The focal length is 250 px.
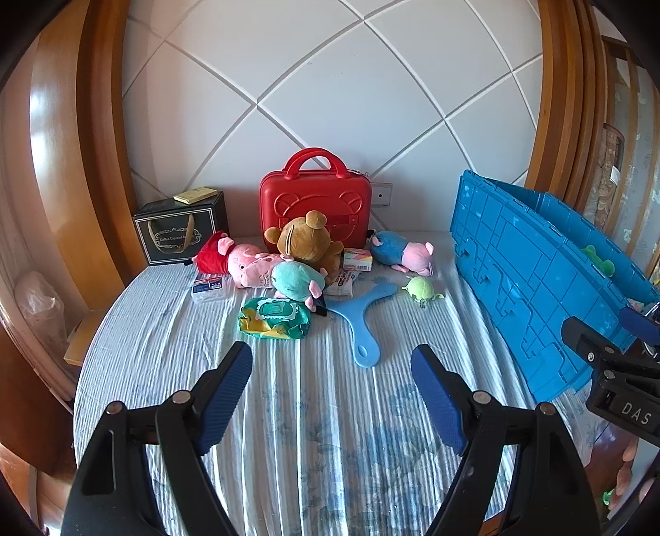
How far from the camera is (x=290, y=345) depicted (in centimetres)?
48.8

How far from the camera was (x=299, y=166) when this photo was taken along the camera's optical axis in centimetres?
58.4

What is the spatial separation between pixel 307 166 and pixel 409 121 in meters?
0.359

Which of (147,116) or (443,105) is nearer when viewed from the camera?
(147,116)

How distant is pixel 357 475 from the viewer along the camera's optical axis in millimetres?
293

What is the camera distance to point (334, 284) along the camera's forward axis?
61.2 centimetres

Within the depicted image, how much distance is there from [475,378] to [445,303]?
0.225m

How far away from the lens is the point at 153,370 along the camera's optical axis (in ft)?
1.316

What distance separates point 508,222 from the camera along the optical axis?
0.419 meters

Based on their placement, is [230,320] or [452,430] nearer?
[452,430]

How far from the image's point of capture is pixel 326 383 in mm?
425

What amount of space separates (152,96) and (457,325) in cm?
106.8

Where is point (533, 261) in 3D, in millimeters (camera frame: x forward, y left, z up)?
(356, -379, 32)

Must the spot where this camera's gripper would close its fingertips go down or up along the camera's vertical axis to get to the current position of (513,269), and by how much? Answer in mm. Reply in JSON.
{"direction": "up", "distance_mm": 55}

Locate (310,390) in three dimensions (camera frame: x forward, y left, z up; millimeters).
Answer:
(411, 31, -195)

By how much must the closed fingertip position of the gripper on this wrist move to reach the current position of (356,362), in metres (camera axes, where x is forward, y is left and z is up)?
(0.329, -0.052, -0.123)

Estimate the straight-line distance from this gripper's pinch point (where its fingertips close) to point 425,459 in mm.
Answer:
345

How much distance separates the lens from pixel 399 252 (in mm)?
668

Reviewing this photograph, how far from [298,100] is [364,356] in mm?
685

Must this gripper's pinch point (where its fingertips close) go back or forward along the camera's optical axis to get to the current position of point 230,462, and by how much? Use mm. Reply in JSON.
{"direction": "forward", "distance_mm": 162}

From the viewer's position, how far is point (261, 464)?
0.298 meters

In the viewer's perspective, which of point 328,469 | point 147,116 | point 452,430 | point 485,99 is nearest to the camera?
point 452,430

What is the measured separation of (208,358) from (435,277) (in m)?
0.611

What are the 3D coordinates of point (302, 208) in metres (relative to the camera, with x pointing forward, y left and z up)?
(0.619, 0.065, 0.177)

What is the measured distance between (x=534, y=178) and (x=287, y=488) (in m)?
1.201

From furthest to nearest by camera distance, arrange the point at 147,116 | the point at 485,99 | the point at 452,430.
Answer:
1. the point at 485,99
2. the point at 147,116
3. the point at 452,430
